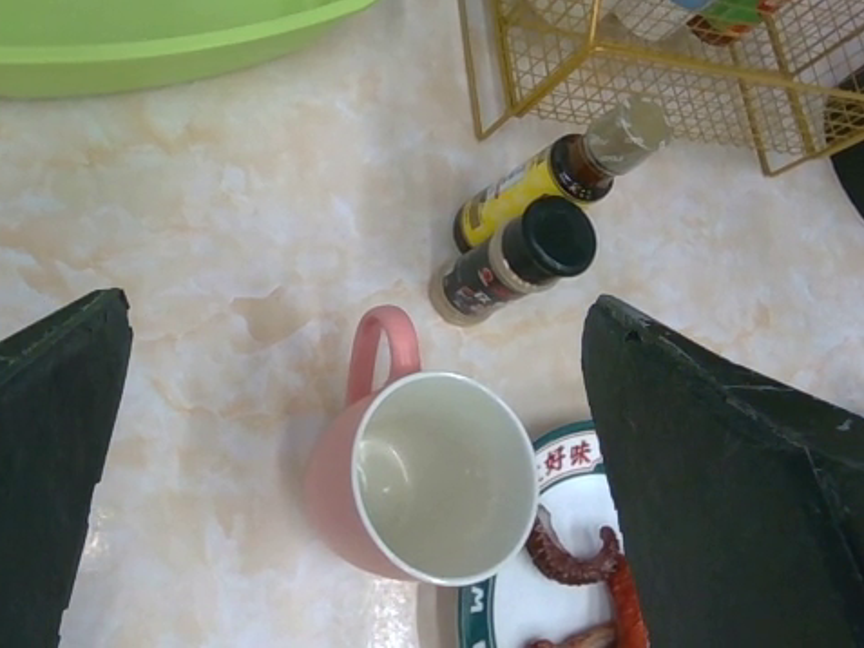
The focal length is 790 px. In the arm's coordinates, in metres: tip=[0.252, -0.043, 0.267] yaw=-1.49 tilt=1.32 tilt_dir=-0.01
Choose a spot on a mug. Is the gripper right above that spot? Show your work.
Mug: pixel (422, 476)
Spot straight below the gripper: (164, 469)
Error right in the picture ~ 0.120 m
Error up in the picture ~ -0.001 m
Picture right, in the arm's axes = (cos(yaw), sin(yaw)) = (cos(-1.49), sin(-1.49)) = (0.081, -0.997)
Picture up, in the arm's axes = (-sin(yaw), cos(yaw)) = (0.997, 0.081)
Move = error right * picture right + error up * picture up = 0.120 * (0.081, -0.997) + (-0.001) * (0.997, 0.081) = (0.009, -0.120) m
Target = tip + move = (0.252, -0.043) + (0.009, -0.120) = (0.261, -0.163) m
Distance to move = sqrt(0.009**2 + (-0.120)**2) = 0.120 m
Lined up (within 0.02 m)? 0.120 >= 0.02, so no
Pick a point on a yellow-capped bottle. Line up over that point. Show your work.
Yellow-capped bottle: pixel (573, 169)
Spot straight below the gripper: (164, 469)
Error right in the picture ~ 0.165 m
Error up in the picture ~ 0.134 m
Picture right, in the arm's axes = (cos(yaw), sin(yaw)) = (cos(-1.49), sin(-1.49)) = (0.081, -0.997)
Picture up, in the arm's axes = (-sin(yaw), cos(yaw)) = (0.997, 0.081)
Move = error right * picture right + error up * picture up = 0.165 * (0.081, -0.997) + 0.134 * (0.997, 0.081) = (0.147, -0.154) m
Target = tip + move = (0.252, -0.043) + (0.147, -0.154) = (0.399, -0.197) m
Distance to move = sqrt(0.147**2 + (-0.154)**2) = 0.213 m
Lined up to begin with (within 0.02 m)? 0.213 >= 0.02, so no
